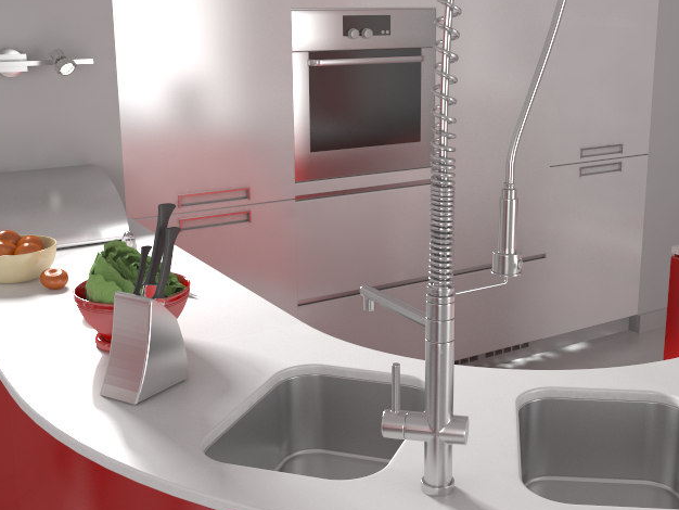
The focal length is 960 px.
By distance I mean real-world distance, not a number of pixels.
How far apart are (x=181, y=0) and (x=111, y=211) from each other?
2.40ft

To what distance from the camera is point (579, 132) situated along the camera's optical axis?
4.03 metres

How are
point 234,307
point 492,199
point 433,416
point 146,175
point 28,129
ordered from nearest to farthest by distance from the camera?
point 433,416 → point 234,307 → point 28,129 → point 146,175 → point 492,199

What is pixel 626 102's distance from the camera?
162 inches

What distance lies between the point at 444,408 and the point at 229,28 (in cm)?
209

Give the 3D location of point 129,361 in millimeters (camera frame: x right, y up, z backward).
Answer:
(-368, -188, -1743)

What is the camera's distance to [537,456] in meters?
1.78

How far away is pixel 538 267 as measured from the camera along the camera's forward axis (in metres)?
4.08

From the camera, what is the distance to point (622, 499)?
1.72 meters

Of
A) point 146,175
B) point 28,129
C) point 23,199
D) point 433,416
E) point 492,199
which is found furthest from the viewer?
point 492,199

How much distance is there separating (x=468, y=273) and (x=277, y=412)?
2.15 metres

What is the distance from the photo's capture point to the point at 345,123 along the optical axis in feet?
11.3

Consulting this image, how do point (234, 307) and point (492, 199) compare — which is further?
point (492, 199)

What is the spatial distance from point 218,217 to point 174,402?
1.61 meters

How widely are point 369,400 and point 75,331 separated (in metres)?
0.66

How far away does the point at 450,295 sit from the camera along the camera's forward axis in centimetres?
132

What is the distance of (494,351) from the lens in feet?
13.6

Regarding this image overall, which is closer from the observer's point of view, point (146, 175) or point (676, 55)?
point (146, 175)

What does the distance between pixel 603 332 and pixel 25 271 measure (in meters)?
2.89

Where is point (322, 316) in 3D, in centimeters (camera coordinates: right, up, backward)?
(-6, -23, -358)

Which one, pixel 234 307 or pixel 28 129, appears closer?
pixel 234 307

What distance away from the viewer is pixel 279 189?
11.1ft

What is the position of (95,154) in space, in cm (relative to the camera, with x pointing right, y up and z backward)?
(-75, 31, -303)
